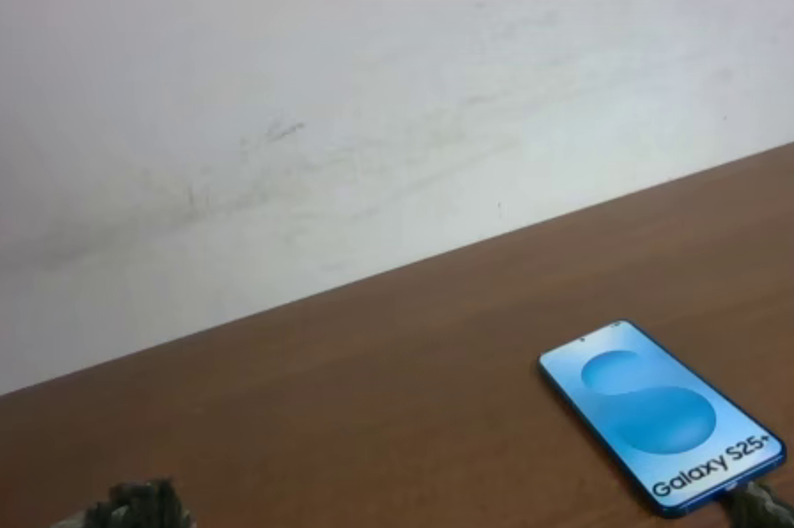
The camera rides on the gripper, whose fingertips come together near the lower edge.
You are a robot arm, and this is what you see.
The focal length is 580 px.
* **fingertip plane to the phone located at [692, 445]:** 17.4 cm.
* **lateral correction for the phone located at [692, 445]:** Right.
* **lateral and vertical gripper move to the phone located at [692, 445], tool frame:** Right 12.1 cm; down 12.8 cm.
